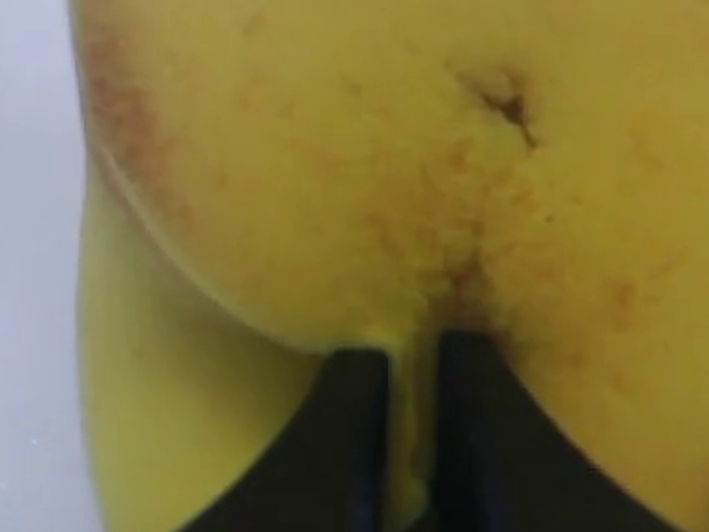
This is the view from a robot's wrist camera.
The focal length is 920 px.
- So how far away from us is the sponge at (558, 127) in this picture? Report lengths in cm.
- That's 12.1 cm.
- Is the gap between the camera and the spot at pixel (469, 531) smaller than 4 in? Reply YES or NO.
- YES
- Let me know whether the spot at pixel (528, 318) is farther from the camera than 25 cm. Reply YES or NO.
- NO
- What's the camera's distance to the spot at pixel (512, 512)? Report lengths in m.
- It's 0.075 m away.
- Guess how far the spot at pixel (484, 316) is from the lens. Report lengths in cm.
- It's roughly 12.0 cm from the lens.
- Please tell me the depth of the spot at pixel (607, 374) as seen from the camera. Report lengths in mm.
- 121 mm.
